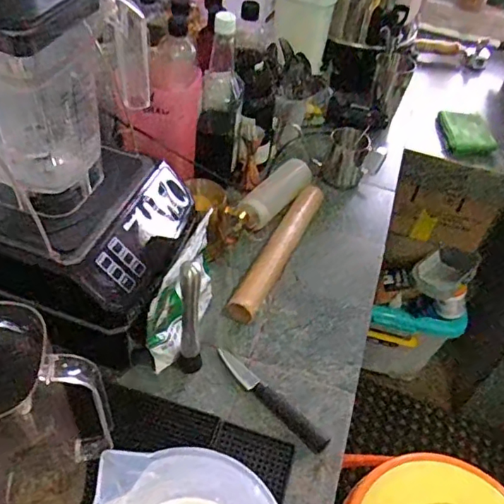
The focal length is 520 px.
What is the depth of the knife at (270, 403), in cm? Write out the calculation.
Edge pixels: (216, 349), (324, 448)
Real span across the view ≈ 19.4 cm
Span in pixels = √((324 - 216)² + (448 - 349)²) = 147 px
Depth = focal length · real span / span in pixels = 520 · 19.4 / 147 = 68.6 cm
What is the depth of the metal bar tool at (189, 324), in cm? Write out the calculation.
Edge pixels: (189, 261), (189, 374)
Real span across the view ≈ 13.7 cm
Span in pixels = 374 - 261 = 113 px
Depth = focal length · real span / span in pixels = 520 · 13.7 / 113 = 63.0 cm
